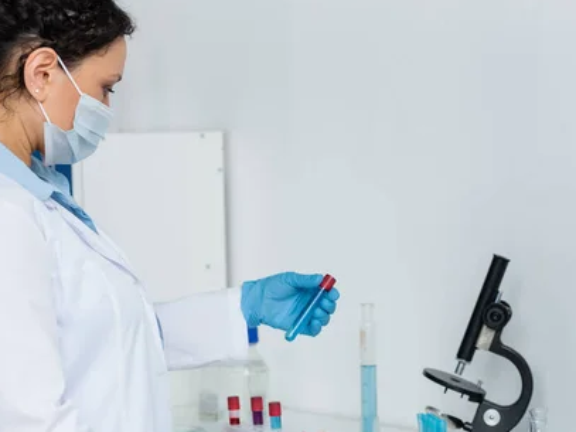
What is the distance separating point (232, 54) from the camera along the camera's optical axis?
2.35m

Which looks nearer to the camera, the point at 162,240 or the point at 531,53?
the point at 531,53

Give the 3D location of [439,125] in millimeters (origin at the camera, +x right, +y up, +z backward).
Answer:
(259, 155, -2020)

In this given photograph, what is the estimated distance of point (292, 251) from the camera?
2284 mm

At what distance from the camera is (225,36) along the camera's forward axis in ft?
7.75

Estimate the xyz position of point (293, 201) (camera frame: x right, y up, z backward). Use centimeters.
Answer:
(1, 3, -228)

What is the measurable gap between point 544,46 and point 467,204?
0.30 meters

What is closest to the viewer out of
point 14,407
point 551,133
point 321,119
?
point 14,407

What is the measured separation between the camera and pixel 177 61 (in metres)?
2.46

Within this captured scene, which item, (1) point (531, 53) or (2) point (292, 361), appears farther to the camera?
(2) point (292, 361)

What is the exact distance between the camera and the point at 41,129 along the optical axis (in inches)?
57.9

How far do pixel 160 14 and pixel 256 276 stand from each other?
598 mm

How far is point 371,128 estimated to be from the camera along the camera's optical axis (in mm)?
2130

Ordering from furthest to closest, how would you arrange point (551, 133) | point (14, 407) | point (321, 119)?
point (321, 119)
point (551, 133)
point (14, 407)

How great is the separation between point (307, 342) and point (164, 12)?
0.76 m

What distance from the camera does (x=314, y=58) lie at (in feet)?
7.27

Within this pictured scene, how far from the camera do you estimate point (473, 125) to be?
1.97 metres

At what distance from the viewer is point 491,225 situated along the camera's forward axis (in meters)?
1.95

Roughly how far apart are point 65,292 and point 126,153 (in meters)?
0.90

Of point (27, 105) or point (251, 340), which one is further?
point (251, 340)

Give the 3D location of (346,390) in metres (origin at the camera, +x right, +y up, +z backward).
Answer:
(0.11, -0.33, -2.21)

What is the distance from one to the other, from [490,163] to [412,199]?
177 mm

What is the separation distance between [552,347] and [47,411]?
90 centimetres
